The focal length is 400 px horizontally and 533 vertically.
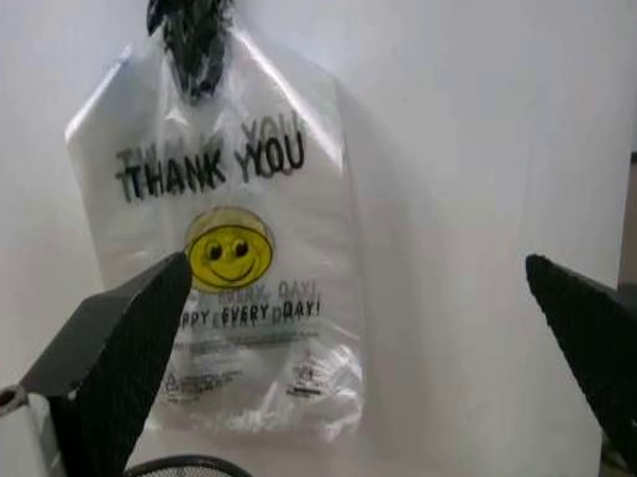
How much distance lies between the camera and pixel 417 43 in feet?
1.53

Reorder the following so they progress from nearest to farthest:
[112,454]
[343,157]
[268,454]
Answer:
[112,454], [343,157], [268,454]

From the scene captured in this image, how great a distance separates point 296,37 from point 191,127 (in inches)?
5.71

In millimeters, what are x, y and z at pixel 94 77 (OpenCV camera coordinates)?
(-277, -150, 495)

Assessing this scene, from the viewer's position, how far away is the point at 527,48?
1.512 feet

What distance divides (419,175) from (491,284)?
0.15 m

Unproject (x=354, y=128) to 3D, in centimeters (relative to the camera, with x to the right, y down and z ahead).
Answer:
(4.5, -10.0, 48.9)

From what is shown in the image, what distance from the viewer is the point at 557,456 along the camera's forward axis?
1.855 ft

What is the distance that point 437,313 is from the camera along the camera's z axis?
53.0 centimetres

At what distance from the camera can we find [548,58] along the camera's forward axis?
46.2 cm

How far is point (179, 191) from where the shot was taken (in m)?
0.48

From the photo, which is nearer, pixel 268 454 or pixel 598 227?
pixel 598 227

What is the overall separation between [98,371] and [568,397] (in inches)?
24.71

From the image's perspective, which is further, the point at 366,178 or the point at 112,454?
the point at 366,178

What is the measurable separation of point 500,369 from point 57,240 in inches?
24.50

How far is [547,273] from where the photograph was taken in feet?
0.36

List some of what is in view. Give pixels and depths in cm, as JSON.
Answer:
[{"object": "bag", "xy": [226, 244], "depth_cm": 48.3}]

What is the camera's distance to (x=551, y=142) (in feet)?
1.57
